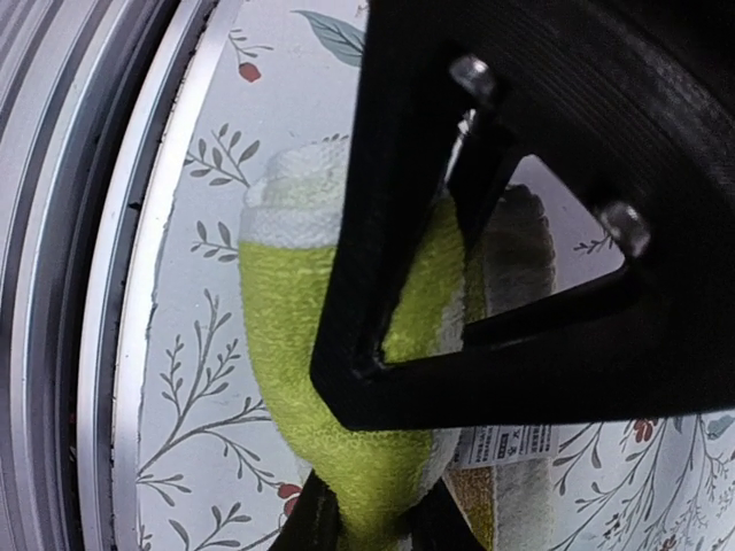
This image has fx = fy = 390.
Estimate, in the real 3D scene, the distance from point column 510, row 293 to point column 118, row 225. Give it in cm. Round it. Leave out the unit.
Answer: 13
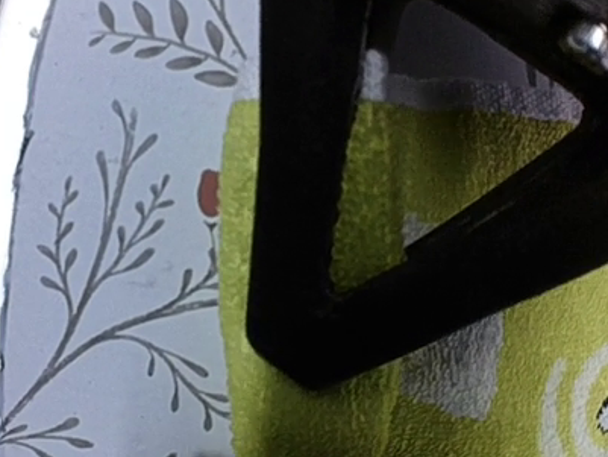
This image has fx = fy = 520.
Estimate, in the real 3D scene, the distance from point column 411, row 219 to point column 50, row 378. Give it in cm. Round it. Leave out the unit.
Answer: 8
